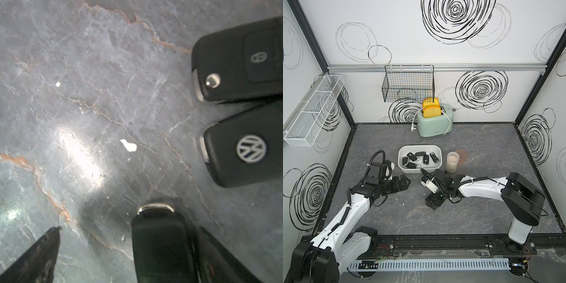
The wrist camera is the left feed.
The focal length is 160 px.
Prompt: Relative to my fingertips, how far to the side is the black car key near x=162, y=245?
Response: right: 18 mm

